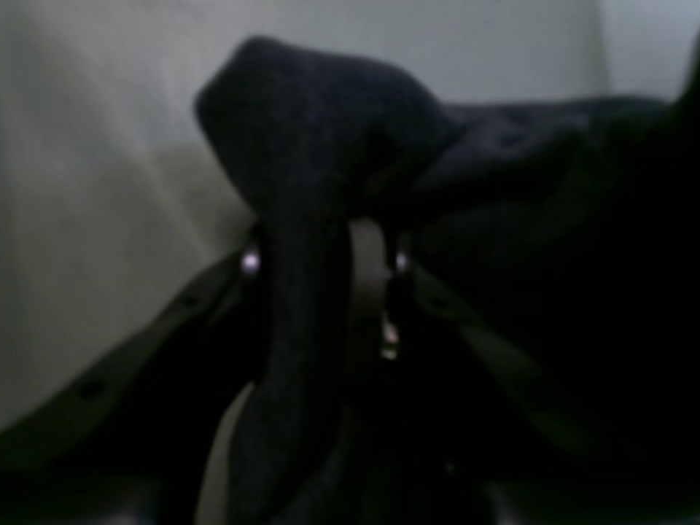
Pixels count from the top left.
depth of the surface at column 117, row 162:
12.6 centimeters
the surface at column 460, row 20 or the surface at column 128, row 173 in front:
the surface at column 128, row 173
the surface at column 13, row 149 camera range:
11.8 centimeters
